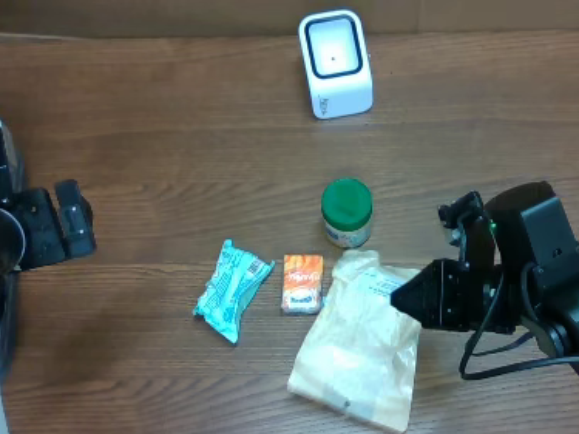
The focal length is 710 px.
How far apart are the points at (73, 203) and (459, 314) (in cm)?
36.8
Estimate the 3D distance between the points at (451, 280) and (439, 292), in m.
0.02
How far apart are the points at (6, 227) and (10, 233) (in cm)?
0.5
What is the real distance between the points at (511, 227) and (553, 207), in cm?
3.8
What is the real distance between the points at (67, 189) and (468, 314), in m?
0.38
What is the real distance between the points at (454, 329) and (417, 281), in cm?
7.8
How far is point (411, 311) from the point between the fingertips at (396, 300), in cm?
3.2
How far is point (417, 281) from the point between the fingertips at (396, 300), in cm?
4.5
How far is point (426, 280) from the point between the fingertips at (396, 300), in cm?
6.2
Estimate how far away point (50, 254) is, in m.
0.61
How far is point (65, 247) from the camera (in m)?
0.61
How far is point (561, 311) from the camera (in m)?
0.54
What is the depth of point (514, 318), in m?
0.63
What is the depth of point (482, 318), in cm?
65.4
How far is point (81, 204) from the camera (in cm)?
62.9
